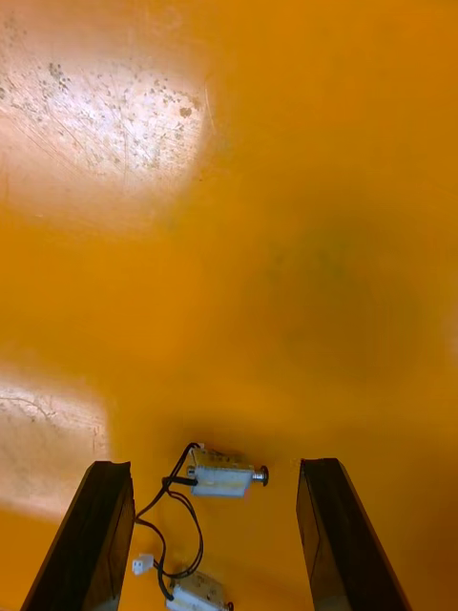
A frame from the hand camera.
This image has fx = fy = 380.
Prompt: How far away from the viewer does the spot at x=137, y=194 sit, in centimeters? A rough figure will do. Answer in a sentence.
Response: The spot at x=137, y=194 has a depth from the camera of 12 cm.

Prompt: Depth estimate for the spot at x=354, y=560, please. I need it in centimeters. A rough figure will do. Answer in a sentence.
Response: Measured from the camera, the spot at x=354, y=560 is 7 cm away.

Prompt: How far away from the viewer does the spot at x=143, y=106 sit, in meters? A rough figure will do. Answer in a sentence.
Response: The range from the camera to the spot at x=143, y=106 is 0.11 m.

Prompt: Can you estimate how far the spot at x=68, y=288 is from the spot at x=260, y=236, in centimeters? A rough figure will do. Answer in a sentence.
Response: The estimated distance from the spot at x=68, y=288 to the spot at x=260, y=236 is 6 cm.

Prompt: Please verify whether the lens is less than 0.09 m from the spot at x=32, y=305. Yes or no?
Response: No.

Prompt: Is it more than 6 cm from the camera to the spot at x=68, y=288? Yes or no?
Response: Yes.

